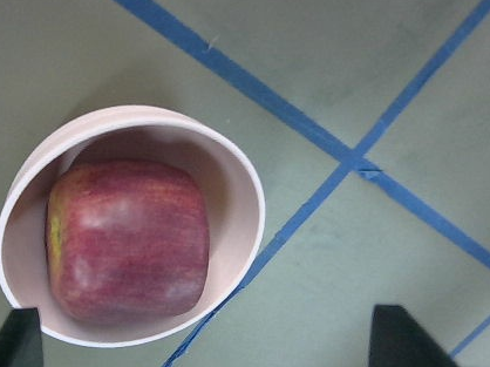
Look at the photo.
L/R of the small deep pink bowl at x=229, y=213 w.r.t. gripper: right
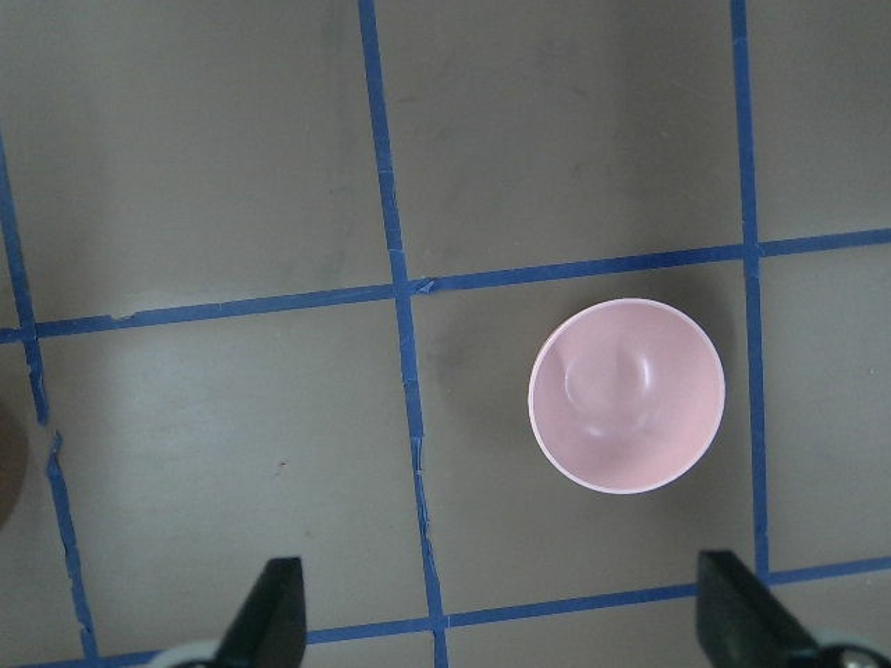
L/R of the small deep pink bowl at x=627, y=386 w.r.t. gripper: right
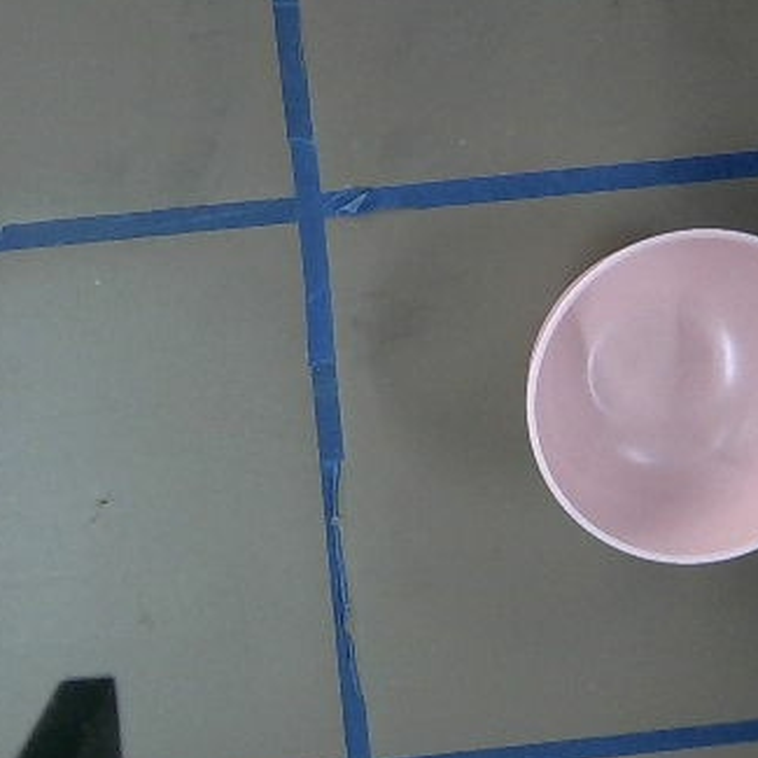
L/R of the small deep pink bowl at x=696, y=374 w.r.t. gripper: right
